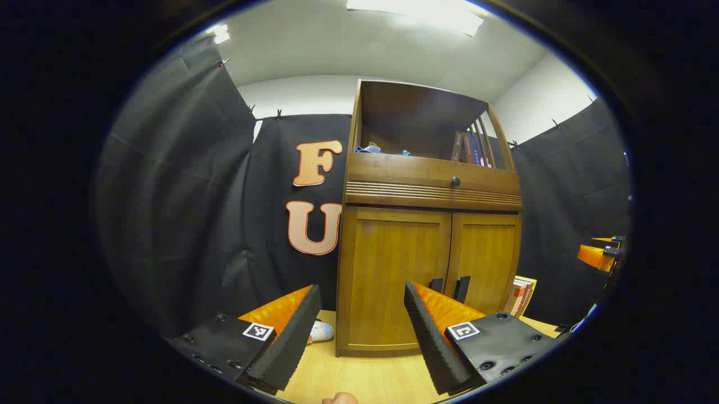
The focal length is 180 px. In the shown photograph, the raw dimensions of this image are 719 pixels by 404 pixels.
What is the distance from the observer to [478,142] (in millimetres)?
628

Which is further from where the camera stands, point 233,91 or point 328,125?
point 328,125

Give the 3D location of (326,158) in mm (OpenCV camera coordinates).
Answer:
(-174, -289, 954)

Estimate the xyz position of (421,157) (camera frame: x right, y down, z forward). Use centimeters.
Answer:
(16.5, -13.7, 43.3)

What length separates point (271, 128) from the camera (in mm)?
1047

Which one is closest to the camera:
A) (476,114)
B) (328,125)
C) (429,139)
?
(476,114)

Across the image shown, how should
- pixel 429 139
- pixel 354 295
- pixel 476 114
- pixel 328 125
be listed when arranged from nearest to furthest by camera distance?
pixel 354 295 → pixel 476 114 → pixel 429 139 → pixel 328 125

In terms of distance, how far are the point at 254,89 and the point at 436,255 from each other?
356.9 cm

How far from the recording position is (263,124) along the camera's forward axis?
3.452ft

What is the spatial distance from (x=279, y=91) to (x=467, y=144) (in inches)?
110.91

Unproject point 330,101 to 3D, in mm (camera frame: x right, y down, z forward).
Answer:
(-378, -1609, 2071)

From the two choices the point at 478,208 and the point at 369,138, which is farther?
the point at 369,138

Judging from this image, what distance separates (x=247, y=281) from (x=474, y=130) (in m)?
1.447

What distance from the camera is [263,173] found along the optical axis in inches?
37.05

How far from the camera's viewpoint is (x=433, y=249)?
39.5cm

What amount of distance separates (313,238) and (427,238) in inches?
25.06

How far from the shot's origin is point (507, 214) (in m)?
0.398

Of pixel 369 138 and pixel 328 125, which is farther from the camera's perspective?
pixel 328 125

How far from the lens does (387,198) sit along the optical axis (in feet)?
1.348

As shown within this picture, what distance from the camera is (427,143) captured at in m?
0.832

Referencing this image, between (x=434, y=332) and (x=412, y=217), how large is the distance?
35.2 centimetres

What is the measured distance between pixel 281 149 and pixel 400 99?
75.9 cm

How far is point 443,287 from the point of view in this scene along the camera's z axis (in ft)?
1.234
